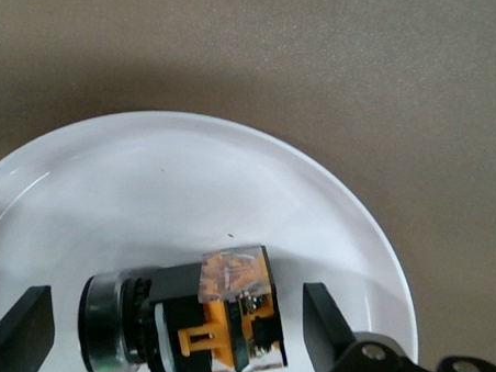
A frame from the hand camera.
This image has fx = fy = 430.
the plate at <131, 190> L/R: Left
